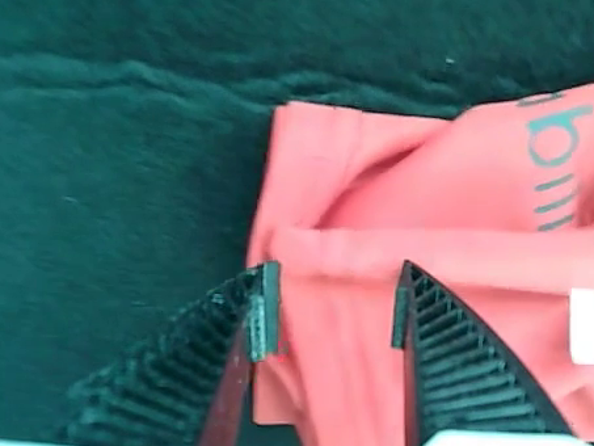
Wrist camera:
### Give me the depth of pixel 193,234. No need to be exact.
164 millimeters

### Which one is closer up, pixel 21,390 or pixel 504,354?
Pixel 504,354

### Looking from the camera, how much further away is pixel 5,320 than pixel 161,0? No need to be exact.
33 millimeters

